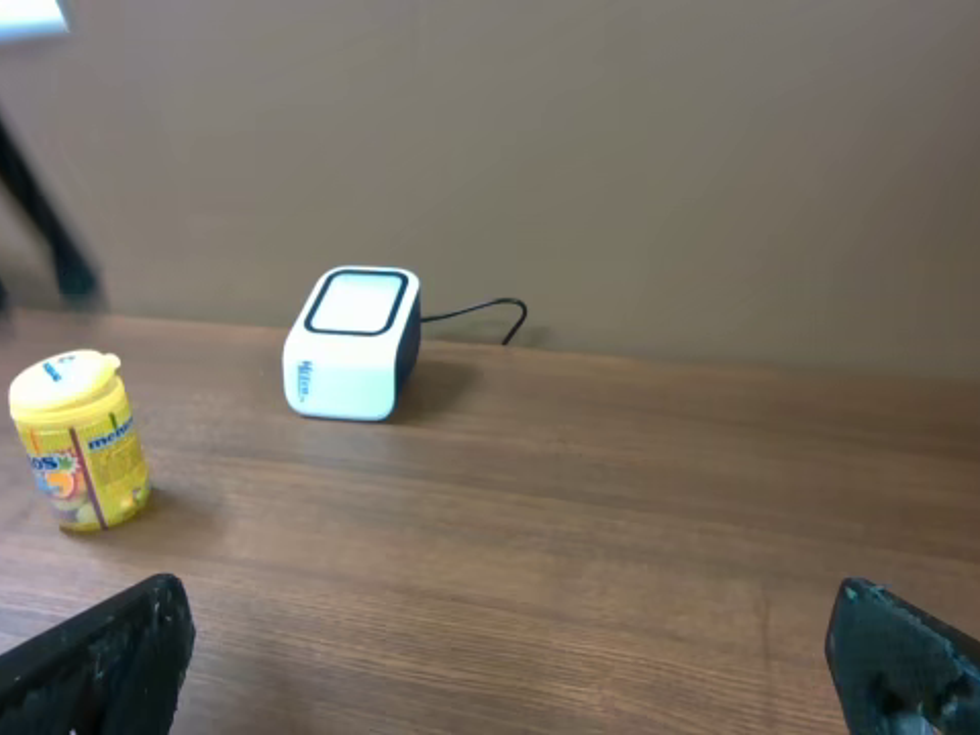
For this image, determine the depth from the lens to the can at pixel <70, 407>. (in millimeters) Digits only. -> 363
